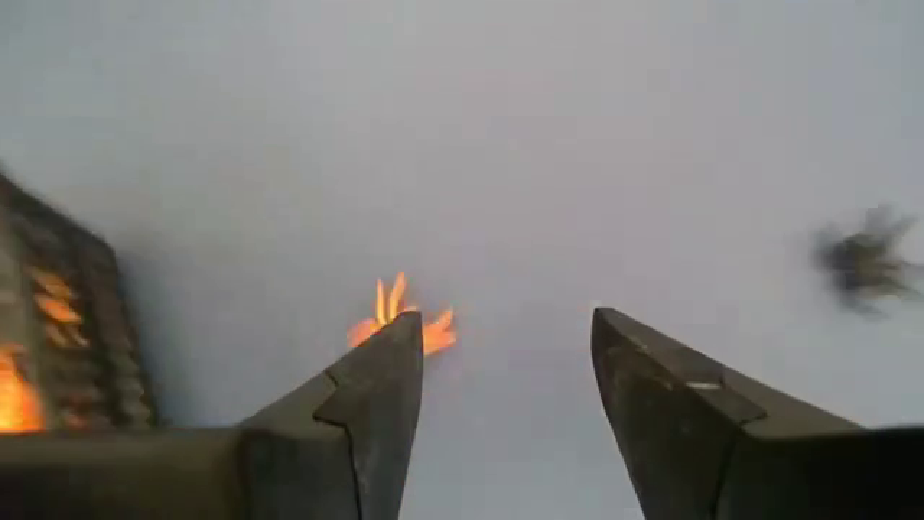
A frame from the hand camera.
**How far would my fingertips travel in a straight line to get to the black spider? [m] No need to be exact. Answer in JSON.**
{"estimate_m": 0.14}

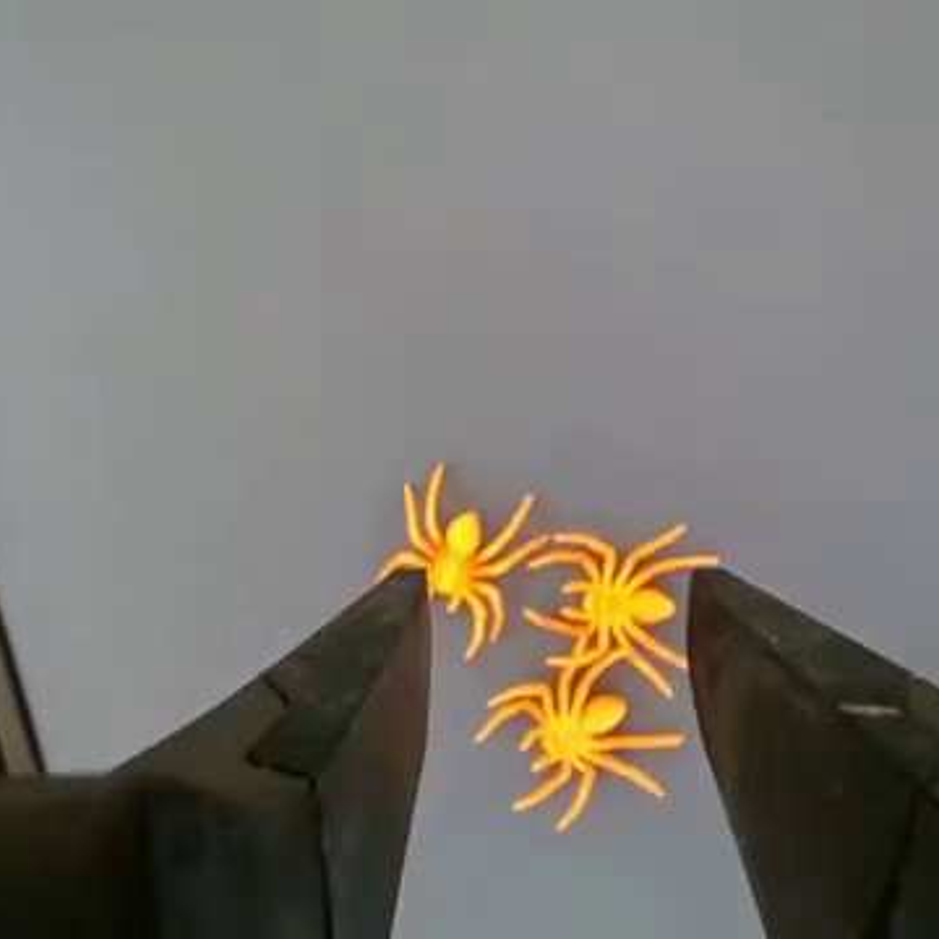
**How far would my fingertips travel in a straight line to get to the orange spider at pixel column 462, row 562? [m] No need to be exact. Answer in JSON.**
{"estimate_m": 0.06}

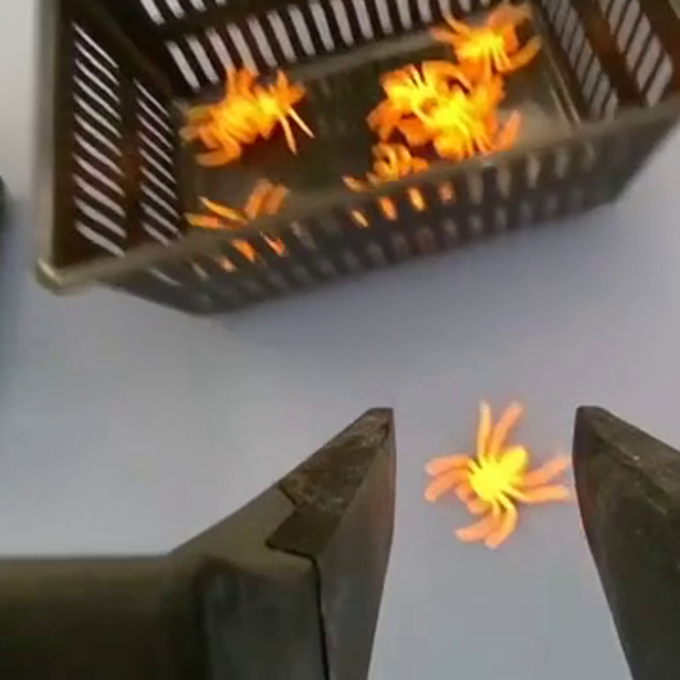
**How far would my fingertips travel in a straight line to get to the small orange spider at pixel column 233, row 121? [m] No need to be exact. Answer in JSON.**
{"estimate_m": 0.15}

